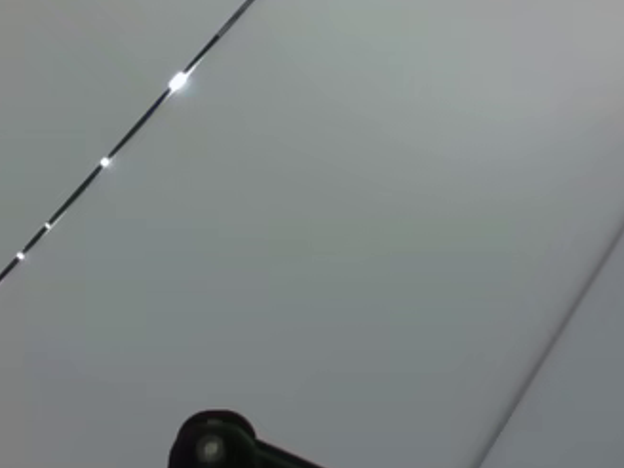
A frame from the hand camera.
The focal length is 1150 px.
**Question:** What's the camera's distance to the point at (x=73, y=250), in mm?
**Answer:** It's about 779 mm away.

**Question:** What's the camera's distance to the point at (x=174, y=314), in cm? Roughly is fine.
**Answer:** Depth: 80 cm.

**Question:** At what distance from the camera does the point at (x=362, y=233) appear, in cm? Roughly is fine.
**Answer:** Estimated at 86 cm.

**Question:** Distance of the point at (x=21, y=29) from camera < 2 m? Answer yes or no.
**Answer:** Yes.

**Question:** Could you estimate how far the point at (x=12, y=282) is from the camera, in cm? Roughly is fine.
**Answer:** It's 76 cm away.

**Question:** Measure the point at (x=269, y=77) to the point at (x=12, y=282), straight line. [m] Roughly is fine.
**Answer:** Roughly 0.24 m in a straight line.

